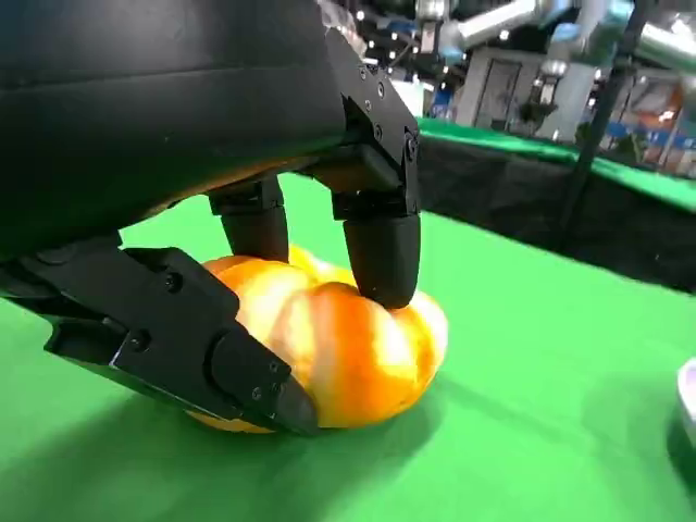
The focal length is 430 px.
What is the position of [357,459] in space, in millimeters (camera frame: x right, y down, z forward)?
(1, 69, 149)

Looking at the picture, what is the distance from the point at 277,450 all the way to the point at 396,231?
0.280 ft

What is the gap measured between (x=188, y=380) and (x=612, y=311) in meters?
0.368

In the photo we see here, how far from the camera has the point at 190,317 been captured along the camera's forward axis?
0.289ft

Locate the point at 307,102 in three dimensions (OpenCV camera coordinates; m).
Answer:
(-0.009, -0.030, 0.080)

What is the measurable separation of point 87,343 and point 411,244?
9.4cm

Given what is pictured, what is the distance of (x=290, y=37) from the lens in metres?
0.077

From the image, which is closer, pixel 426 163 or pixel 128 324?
pixel 128 324

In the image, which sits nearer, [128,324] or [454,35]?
[128,324]

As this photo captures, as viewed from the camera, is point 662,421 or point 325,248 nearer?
point 662,421

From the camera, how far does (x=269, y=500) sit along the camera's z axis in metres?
0.127

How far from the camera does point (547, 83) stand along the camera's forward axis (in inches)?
54.74

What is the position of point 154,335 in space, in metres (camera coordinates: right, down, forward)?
(-0.038, 0.014, 0.081)

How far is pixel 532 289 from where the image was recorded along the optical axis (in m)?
0.369

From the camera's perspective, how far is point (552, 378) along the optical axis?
0.229 metres

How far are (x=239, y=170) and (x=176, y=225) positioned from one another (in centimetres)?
31.6

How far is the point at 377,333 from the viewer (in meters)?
0.138

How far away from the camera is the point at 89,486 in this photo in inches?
4.73

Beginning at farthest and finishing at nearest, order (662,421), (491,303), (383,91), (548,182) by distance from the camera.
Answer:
(548,182)
(491,303)
(662,421)
(383,91)

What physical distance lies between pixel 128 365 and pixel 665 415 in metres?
0.249

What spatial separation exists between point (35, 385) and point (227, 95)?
148 mm

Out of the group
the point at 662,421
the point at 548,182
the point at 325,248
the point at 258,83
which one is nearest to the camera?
the point at 258,83

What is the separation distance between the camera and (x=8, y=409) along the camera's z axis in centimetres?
14.1
